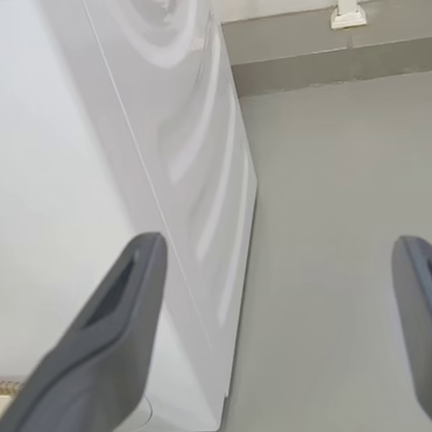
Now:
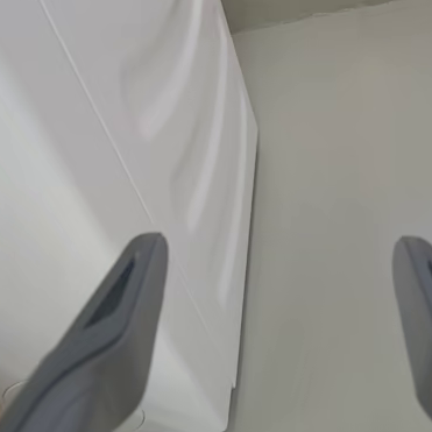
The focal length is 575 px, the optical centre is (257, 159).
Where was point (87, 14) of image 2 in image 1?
[140, 90]
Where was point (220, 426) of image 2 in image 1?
[215, 428]
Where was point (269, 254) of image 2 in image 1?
[262, 290]
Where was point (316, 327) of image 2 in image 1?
[298, 352]
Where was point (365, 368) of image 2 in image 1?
[337, 387]
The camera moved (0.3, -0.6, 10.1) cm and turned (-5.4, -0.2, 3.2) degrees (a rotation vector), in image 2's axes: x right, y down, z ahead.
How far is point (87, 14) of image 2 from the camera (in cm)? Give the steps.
Match in image 1: (140, 90)
Lens distortion: small
Without the rotation = (140, 90) rotated by (5.4, 0.2, -3.2) degrees = (135, 41)
Disparity in x = 135 − 87 = 48 px
Pixels from centre = 135 − 257 = -122 px
Depth = (focal length × move right − pixels from centre × move ahead) / disparity = (575 × 0.3 − (-122) × 10.1) / 48 = (172.5 − (-1232.2)) / 48 = 1404.7 / 48 = 29.3 cm
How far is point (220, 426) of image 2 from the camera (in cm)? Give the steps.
Match in image 1: (215, 428)
Lens distortion: small
Without the rotation = (215, 428) rotated by (5.4, 0.2, -3.2) degrees = (232, 366)
Disparity in y = 366 − 426 = -60 px
Pixels from centre = 366 − 159 = 207 px
Depth = (focal length × move down − pixels from centre × move ahead) / disparity = (575 × (-0.6) − 207 × 10.1) / (-60) = (-345 − 2090.7) / (-60) = -2435.7 / (-60) = 40.6 cm
